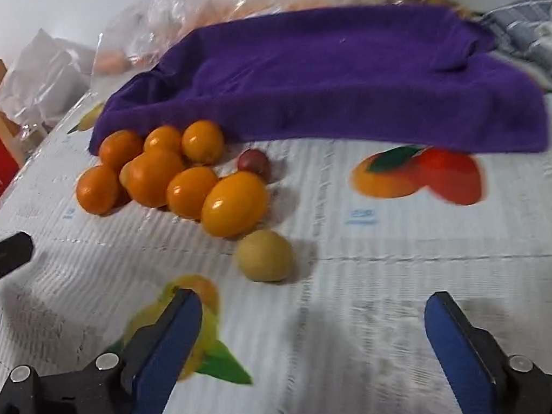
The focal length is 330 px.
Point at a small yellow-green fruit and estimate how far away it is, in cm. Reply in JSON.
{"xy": [264, 256], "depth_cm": 15.5}
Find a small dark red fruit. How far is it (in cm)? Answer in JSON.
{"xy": [253, 161], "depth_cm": 20.4}
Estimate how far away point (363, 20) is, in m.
0.340
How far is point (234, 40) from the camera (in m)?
0.376
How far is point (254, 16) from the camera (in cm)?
36.5
